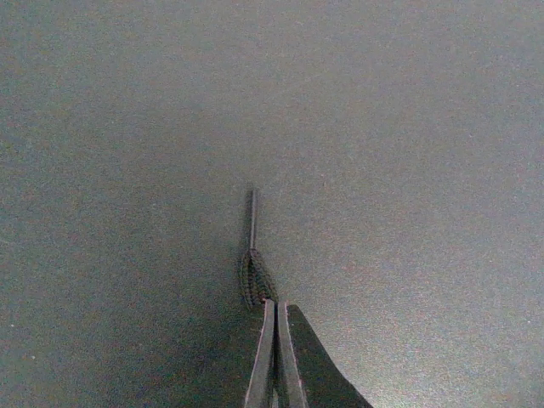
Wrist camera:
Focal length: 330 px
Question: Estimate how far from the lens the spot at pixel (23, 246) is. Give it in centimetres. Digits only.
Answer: 8.5

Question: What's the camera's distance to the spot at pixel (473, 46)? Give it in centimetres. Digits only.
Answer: 13.2

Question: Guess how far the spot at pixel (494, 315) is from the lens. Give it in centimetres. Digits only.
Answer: 12.0

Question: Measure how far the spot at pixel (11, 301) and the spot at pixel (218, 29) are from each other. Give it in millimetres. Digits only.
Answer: 97

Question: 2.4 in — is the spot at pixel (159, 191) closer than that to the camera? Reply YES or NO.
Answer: NO

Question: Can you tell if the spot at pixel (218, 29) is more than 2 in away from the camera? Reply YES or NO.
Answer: YES

